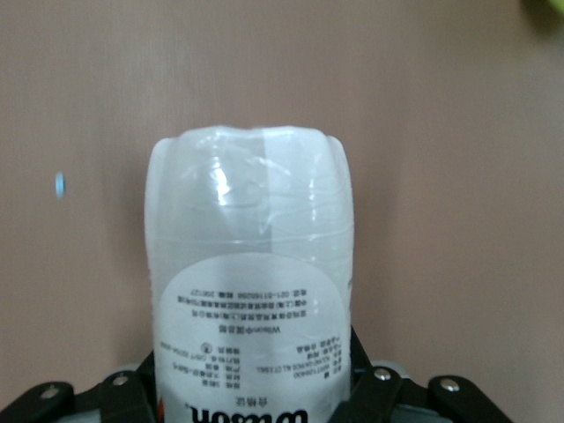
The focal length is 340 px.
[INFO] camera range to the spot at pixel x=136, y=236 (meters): 0.156
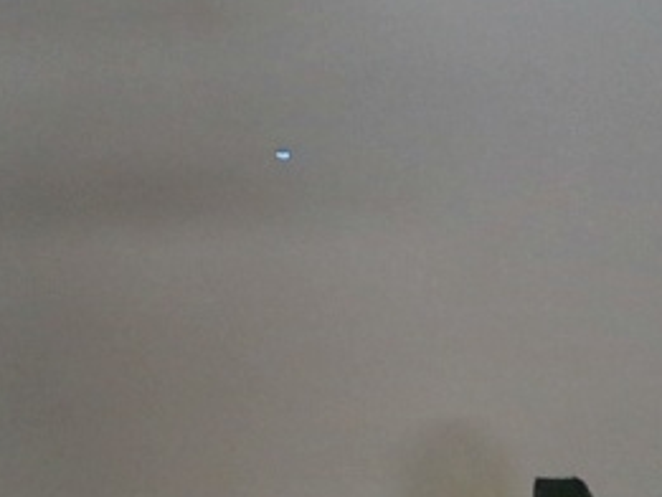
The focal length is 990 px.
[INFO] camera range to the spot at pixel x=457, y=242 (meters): 0.551
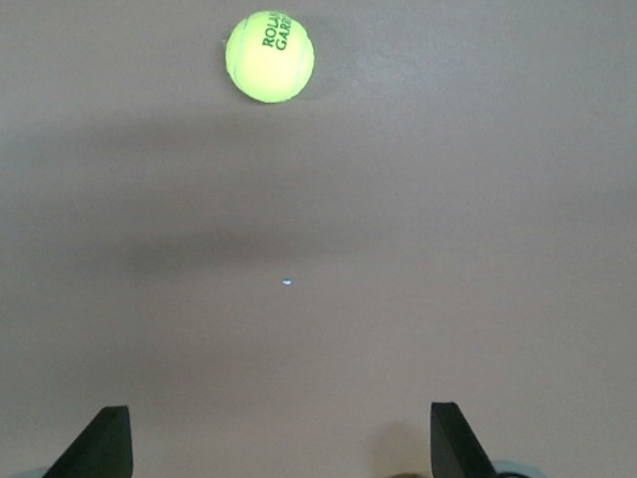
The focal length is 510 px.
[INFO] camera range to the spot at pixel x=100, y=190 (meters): 0.444
